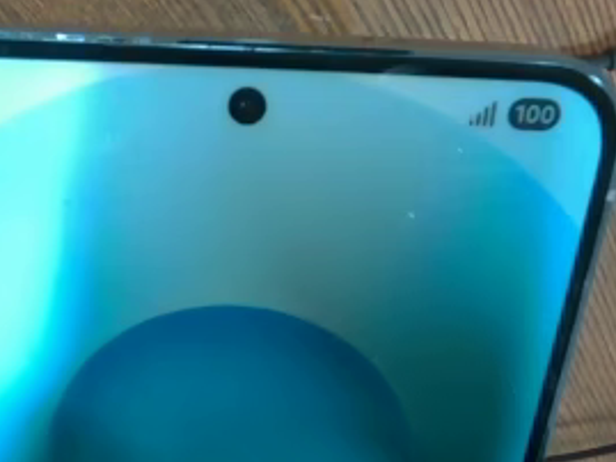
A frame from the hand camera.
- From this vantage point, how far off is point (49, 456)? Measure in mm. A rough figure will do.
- Roughly 80 mm.
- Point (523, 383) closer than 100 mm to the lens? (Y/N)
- Y.
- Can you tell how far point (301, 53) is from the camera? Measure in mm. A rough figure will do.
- Roughly 68 mm.
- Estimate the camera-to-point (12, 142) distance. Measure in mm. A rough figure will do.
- Roughly 68 mm.
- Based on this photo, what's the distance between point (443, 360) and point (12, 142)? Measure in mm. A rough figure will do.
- Roughly 48 mm.
